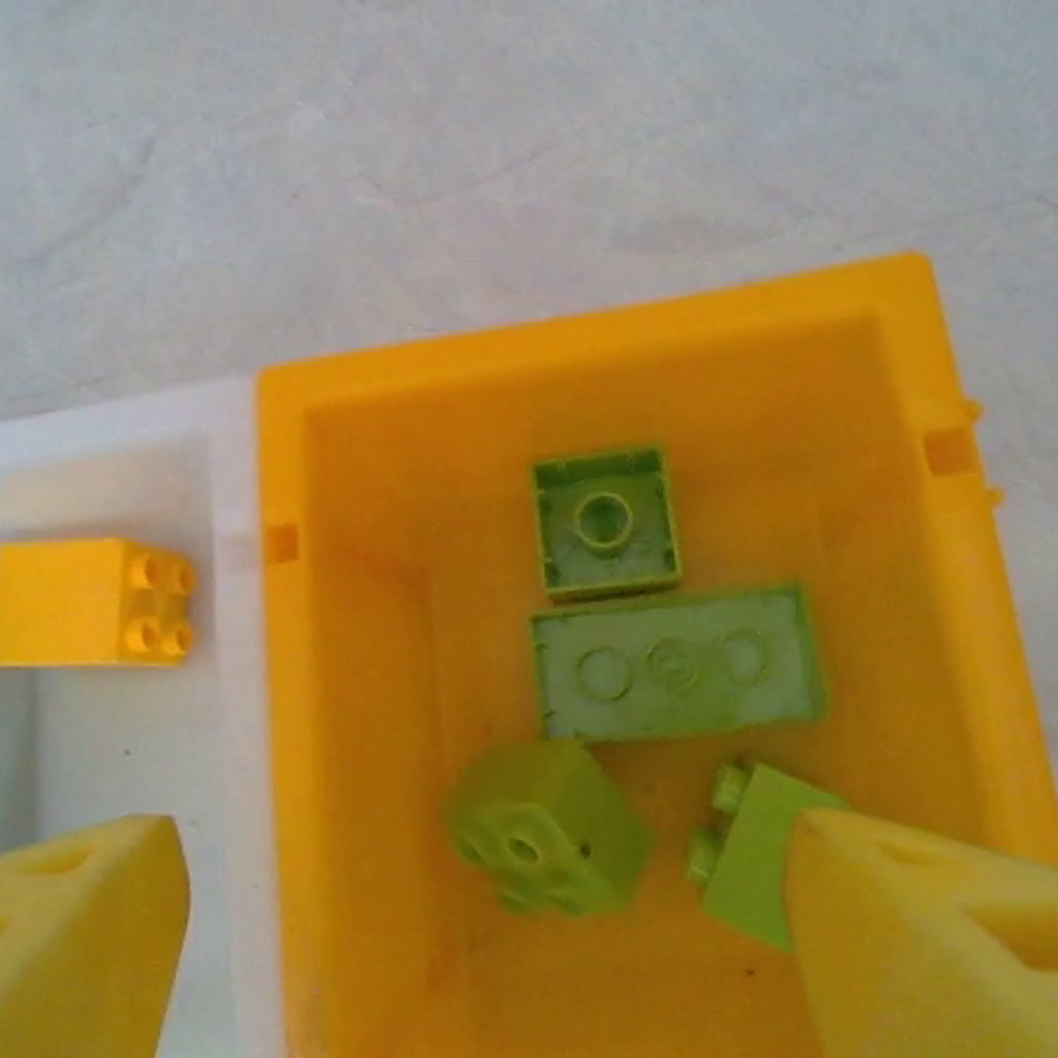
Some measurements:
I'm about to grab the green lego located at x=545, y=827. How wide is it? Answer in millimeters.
40
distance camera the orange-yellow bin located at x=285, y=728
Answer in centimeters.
14.9
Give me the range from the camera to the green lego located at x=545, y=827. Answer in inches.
6.5
